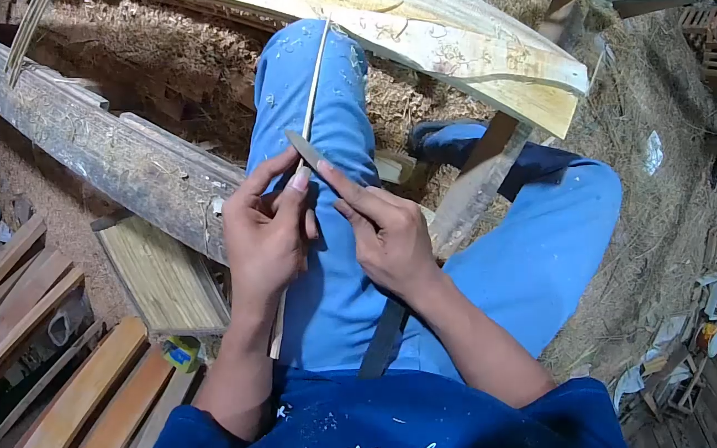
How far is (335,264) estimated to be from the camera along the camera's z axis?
1.094 feet

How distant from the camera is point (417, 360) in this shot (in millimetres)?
372

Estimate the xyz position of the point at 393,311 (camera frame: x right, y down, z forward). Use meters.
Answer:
(0.039, 0.095, 0.363)

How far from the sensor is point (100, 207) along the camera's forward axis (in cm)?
102.7

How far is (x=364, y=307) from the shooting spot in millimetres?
357

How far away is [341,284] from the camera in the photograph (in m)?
0.340

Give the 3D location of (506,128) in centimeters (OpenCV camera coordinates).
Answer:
(23.9, -14.5, 48.9)

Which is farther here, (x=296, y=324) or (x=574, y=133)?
(x=574, y=133)

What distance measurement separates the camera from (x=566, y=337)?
1.205 metres

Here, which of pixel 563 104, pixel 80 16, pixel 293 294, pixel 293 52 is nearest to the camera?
pixel 293 52

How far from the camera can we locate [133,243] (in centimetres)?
77.6

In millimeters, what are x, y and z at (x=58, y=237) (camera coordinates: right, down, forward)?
(-1362, 99, 1101)

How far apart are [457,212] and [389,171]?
38.0cm

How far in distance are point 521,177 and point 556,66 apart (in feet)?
0.820

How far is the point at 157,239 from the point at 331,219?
0.652 metres

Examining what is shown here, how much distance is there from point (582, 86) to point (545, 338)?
1.178 feet

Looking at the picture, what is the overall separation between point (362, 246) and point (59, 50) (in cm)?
153.6

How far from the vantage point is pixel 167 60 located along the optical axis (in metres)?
0.715

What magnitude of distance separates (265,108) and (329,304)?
0.211 metres

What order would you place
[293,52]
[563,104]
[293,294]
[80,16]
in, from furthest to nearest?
[80,16], [563,104], [293,294], [293,52]

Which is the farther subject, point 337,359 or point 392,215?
point 337,359

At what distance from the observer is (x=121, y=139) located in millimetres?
437
